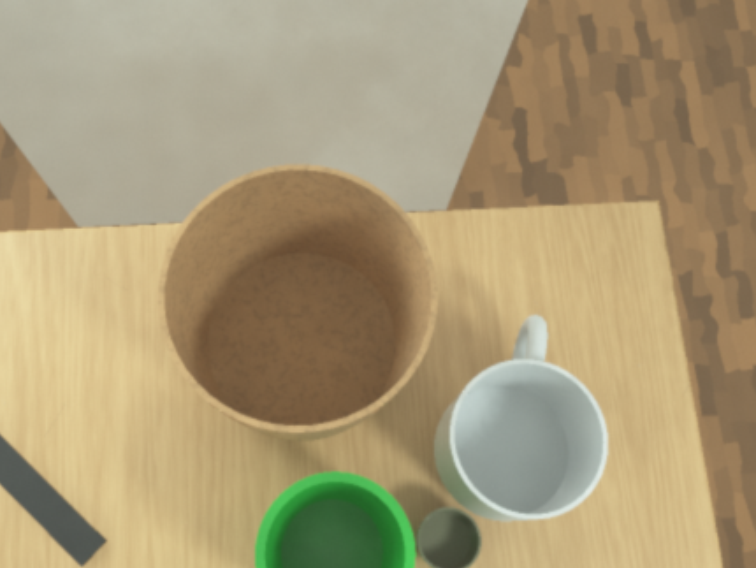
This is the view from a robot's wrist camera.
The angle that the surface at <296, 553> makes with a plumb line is 90°.
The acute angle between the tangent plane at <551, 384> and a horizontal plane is 90°.
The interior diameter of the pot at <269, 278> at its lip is 0.12 m.
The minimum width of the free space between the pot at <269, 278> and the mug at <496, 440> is 0.03 m.
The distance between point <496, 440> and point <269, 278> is 0.16 m.
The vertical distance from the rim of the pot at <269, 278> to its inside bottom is 0.10 m.
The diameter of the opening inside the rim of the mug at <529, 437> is 0.07 m.
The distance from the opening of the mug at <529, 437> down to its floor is 0.06 m.
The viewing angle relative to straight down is 18°.
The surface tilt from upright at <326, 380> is 90°.
